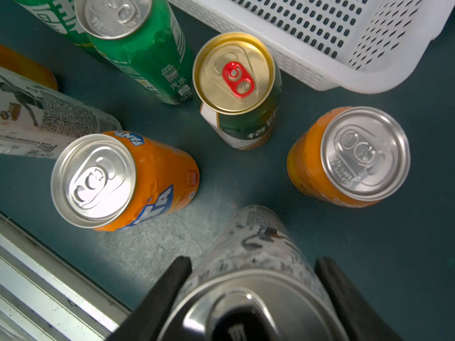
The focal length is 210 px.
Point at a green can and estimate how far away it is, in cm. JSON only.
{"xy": [124, 12], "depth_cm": 14.8}
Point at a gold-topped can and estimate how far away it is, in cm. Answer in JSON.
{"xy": [237, 74], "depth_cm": 13.9}
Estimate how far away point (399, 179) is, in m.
0.127
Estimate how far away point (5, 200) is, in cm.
24.9
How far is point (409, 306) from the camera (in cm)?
22.2
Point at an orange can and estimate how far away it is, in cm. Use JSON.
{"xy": [350, 157], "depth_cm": 12.9}
